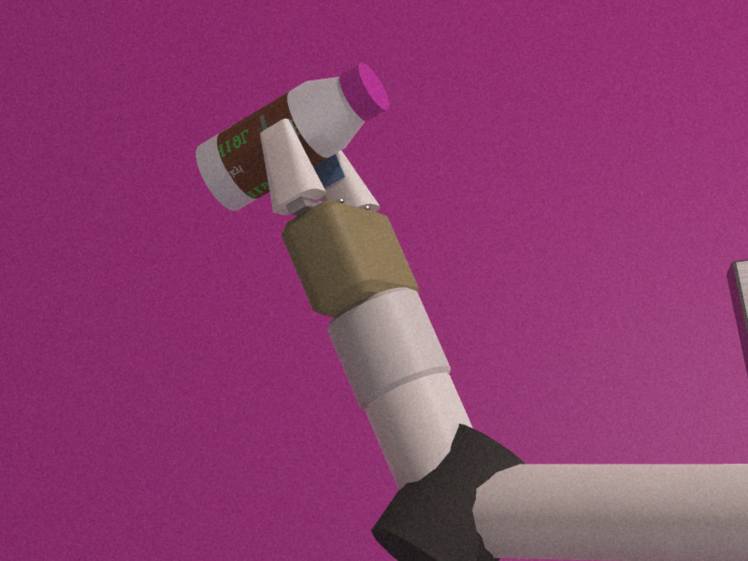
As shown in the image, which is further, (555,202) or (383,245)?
(555,202)

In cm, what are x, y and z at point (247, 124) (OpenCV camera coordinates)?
(-7.1, -8.7, 115.5)

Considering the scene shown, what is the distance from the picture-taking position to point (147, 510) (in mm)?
2086

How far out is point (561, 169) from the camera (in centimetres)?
221.6

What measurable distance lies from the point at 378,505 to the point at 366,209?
0.973m

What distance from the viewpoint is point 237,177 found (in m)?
1.155

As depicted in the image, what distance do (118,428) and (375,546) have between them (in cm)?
29.1

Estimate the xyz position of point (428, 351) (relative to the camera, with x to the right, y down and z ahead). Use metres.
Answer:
(0.029, 0.038, 1.106)

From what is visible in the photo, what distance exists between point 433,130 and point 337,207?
44.57 inches

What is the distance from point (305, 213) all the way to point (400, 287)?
0.066 metres

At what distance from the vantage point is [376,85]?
1.149m

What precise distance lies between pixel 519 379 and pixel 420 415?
3.441ft

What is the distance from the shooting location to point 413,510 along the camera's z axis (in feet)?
3.527

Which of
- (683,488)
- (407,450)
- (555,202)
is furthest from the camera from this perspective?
(555,202)

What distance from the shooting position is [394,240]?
1159mm

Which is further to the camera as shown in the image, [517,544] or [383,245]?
[383,245]

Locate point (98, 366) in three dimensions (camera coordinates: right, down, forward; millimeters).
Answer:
(-285, 89, 2139)

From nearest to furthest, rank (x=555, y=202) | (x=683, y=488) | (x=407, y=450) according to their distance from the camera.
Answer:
1. (x=683, y=488)
2. (x=407, y=450)
3. (x=555, y=202)

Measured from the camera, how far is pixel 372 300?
110.8 cm

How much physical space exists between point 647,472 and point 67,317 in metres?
1.211

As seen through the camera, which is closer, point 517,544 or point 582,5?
point 517,544

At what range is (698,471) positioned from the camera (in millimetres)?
1027

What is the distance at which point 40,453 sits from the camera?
6.913 feet
